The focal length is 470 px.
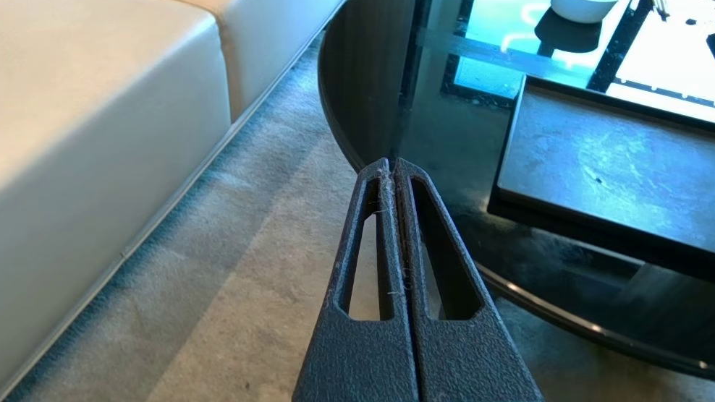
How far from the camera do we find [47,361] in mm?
797

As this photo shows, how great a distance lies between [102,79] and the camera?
2.146ft

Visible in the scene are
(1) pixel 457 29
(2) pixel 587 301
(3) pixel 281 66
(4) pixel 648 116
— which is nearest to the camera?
(2) pixel 587 301

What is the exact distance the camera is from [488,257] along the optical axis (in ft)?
1.544

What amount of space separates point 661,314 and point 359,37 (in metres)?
0.547

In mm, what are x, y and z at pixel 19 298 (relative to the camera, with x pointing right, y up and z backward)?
(-432, -125, -593)

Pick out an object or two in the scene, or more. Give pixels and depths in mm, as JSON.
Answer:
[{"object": "desk", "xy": [408, 100], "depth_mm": 639}]

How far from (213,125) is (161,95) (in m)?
0.213

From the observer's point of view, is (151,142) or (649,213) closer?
(649,213)

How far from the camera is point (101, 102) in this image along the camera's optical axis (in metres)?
0.631

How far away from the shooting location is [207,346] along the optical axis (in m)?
0.839

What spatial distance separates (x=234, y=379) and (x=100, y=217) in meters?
0.345

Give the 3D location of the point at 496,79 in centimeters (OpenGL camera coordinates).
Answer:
(19.8, 17.4, -68.6)

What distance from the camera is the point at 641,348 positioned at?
0.412m

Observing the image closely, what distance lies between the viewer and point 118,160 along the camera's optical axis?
2.276 ft

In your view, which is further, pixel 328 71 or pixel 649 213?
pixel 328 71

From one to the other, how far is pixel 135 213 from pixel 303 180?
0.431 metres

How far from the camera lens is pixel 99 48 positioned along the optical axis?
2.324 feet
